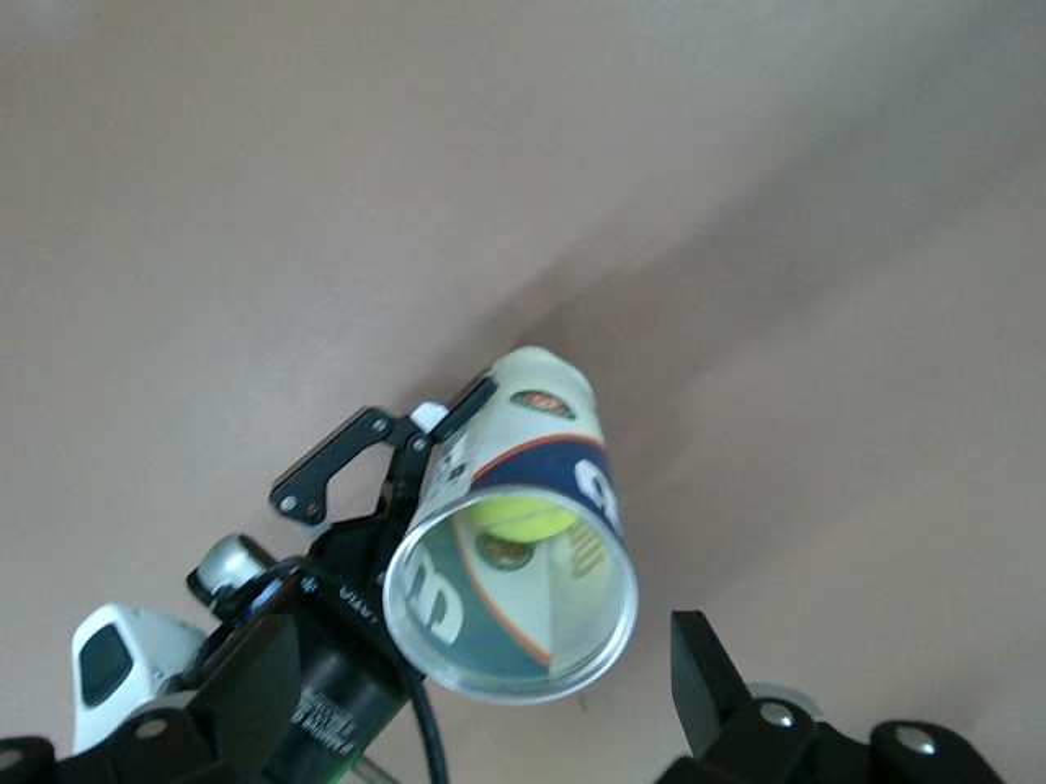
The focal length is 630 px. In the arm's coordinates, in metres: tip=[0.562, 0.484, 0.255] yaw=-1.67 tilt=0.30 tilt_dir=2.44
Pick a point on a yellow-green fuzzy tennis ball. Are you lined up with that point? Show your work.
Yellow-green fuzzy tennis ball: pixel (518, 516)
Where the gripper would land: (575, 347)
Gap right in the image ≈ -0.004 m
Gap up in the image ≈ -0.016 m
Image right, in the arm's axes = (cos(yaw), sin(yaw)) = (cos(-1.67), sin(-1.67)) = (-0.099, -0.995)
Image up, in the arm's axes = (-sin(yaw), cos(yaw)) = (0.995, -0.099)
Move = gap right · image right + gap up · image up = -0.004 · (-0.099, -0.995) + (-0.016) · (0.995, -0.099) = (-0.016, 0.006) m
New position = tip + move = (0.562, 0.484) + (-0.016, 0.006) = (0.546, 0.490) m
Length of the move = √((-0.016)² + 0.006²) = 0.017 m
Lined up (within 0.02 m)? 0.017 < 0.02, so yes
